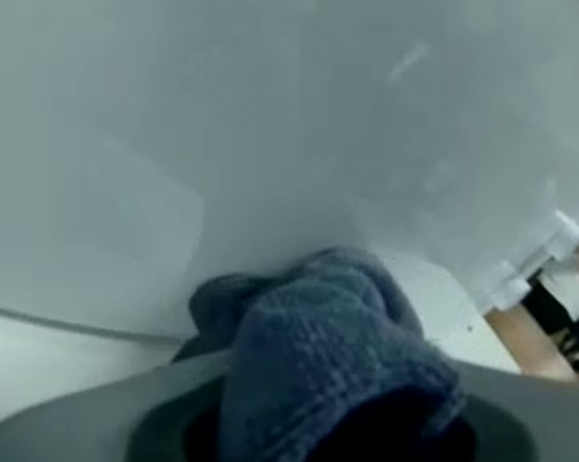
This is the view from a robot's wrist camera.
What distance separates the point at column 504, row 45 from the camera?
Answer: 4.2 in
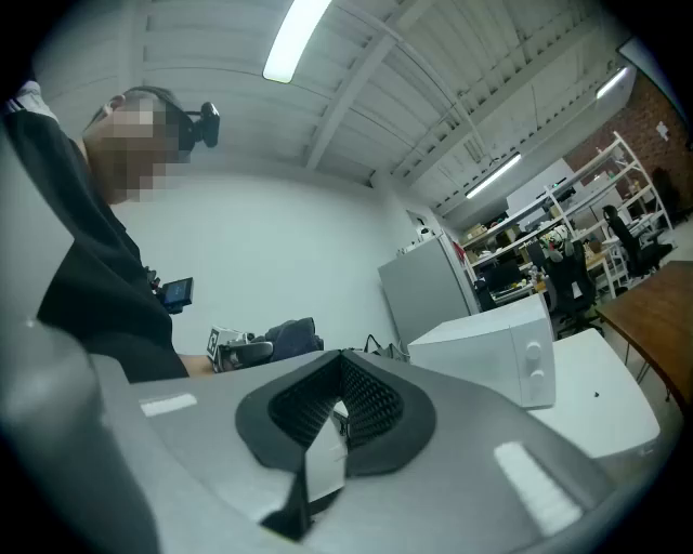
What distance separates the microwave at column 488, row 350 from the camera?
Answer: 13.2 in
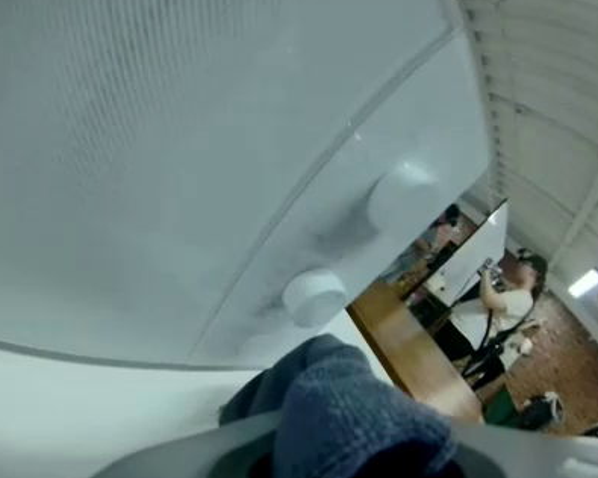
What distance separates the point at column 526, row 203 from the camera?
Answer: 96.7 in
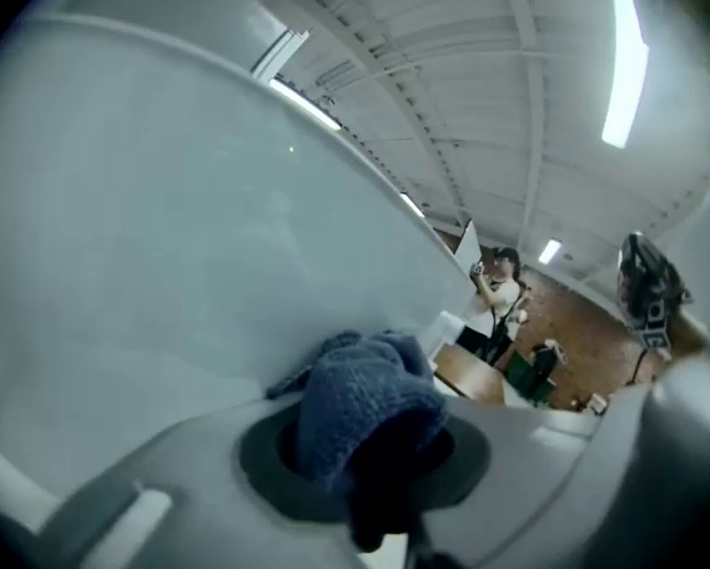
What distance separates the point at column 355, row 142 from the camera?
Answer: 120.6 in
